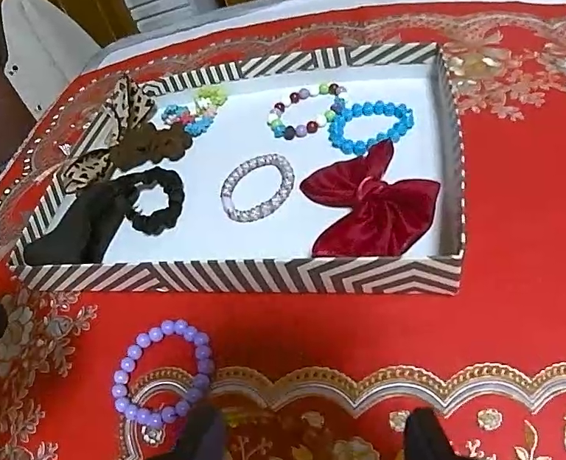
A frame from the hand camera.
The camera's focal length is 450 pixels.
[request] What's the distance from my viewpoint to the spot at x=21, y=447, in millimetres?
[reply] ~246 mm
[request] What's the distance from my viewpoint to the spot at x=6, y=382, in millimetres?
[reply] ~286 mm
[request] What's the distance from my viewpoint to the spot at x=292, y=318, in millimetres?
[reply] ~255 mm
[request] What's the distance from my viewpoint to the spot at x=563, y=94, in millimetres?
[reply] ~326 mm
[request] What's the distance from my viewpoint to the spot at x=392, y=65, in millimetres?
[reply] ~369 mm
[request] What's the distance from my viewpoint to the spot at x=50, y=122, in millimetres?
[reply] ~554 mm
